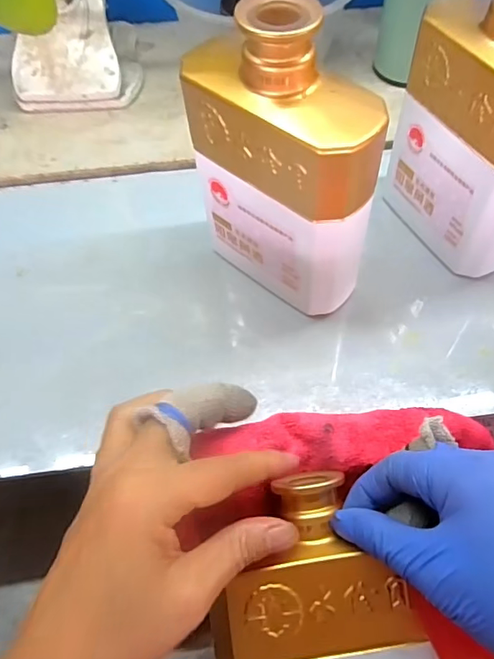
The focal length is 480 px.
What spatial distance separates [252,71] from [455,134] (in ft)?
0.43

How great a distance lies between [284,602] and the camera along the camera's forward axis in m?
0.22

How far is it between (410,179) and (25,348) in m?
0.29

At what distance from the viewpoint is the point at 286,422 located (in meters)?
0.26

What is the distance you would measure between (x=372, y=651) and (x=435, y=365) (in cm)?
16.6

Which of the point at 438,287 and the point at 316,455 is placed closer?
the point at 316,455

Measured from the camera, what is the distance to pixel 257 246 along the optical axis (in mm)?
307

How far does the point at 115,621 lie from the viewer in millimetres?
174

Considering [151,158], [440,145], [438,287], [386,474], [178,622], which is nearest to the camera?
[178,622]

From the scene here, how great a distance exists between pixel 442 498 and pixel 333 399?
0.11m

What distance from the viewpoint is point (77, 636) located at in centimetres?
17.1

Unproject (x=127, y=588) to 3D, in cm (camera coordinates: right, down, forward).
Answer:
(-4.3, 9.4, 17.5)

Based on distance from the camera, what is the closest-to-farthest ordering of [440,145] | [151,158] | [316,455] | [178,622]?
[178,622]
[316,455]
[440,145]
[151,158]

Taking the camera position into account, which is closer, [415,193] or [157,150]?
[415,193]

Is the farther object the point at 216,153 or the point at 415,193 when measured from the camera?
the point at 415,193

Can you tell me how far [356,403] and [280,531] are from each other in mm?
103

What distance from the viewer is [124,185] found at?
40.4 cm

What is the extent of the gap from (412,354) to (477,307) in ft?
0.21

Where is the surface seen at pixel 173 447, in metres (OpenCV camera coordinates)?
(-0.032, 0.052, 0.213)

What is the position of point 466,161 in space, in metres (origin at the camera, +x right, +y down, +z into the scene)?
(0.132, -0.100, 0.279)

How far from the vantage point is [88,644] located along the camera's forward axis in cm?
17.1

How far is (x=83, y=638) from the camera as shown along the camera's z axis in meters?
0.17

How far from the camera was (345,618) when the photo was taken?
0.21 metres
